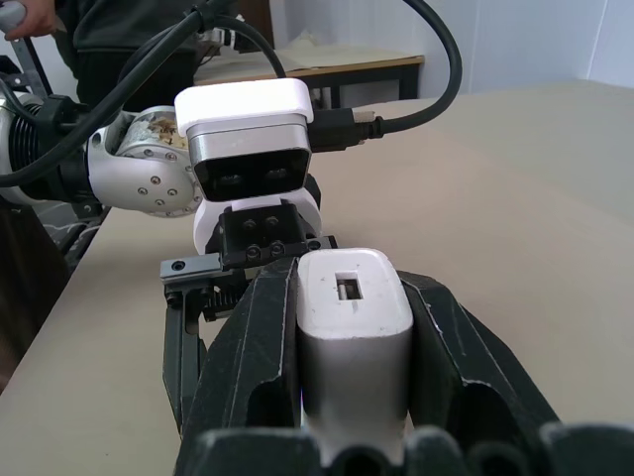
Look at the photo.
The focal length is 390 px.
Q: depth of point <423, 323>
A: About 7.1 cm.
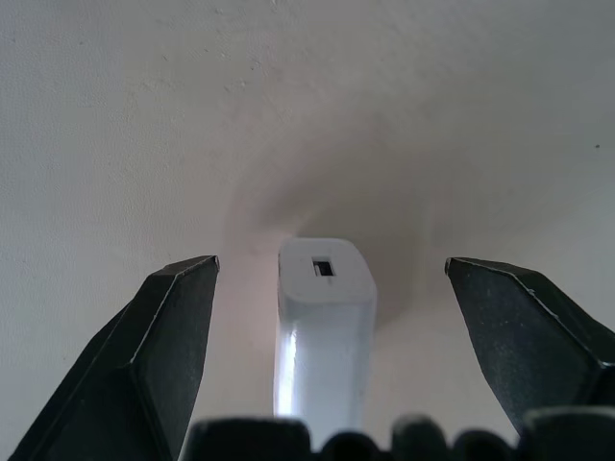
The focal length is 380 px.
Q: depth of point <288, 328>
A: About 9.1 cm.
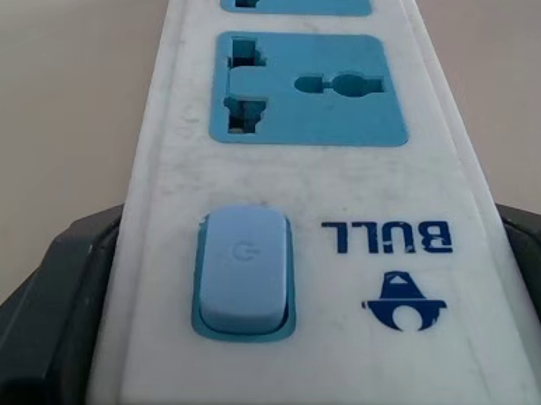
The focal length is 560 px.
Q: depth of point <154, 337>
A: About 6.6 cm.
